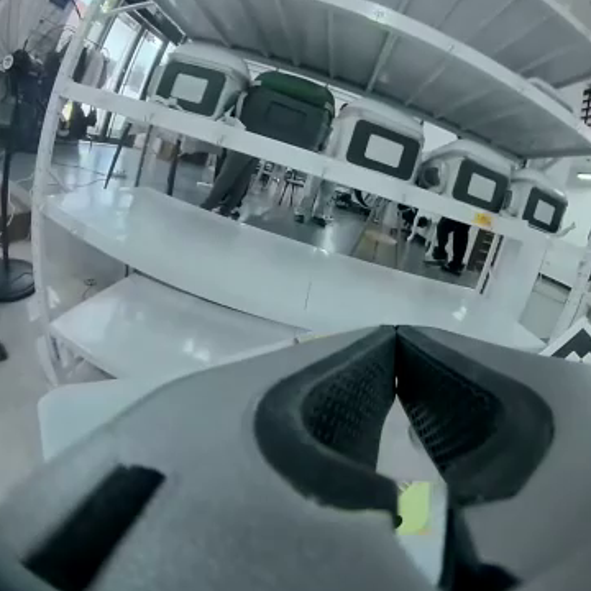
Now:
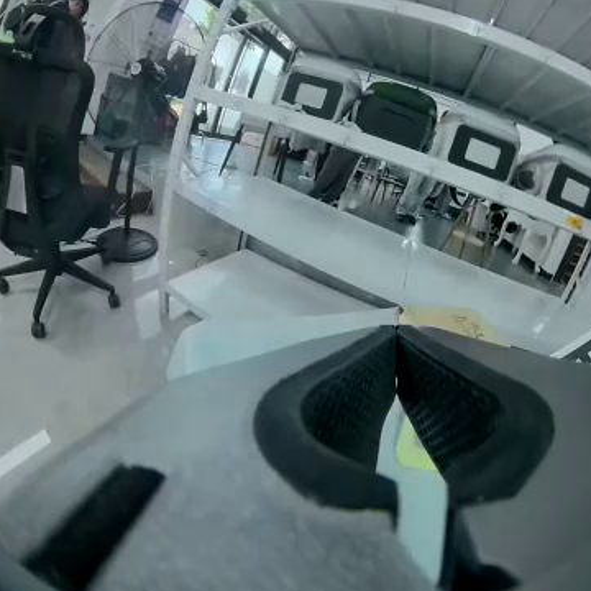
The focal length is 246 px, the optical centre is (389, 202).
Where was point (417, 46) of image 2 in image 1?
[314, 34]
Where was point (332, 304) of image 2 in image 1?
[241, 329]
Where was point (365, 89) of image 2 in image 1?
[252, 80]
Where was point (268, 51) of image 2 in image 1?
[167, 43]
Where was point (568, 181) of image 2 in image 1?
[474, 176]
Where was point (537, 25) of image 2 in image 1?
[445, 20]
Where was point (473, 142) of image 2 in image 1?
[374, 138]
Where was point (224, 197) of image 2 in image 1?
[93, 217]
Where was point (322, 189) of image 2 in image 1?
[220, 196]
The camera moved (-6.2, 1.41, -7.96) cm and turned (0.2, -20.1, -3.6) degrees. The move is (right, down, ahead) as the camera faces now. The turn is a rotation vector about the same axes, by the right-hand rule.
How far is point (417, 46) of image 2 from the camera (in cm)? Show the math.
Same point in image 1: (314, 34)
Lens distortion: too large to triangulate
Estimated depth ≈ 85.1 cm
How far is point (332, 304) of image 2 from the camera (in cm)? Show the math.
Same point in image 1: (241, 329)
Lens distortion: too large to triangulate
Estimated depth ≈ 124.7 cm
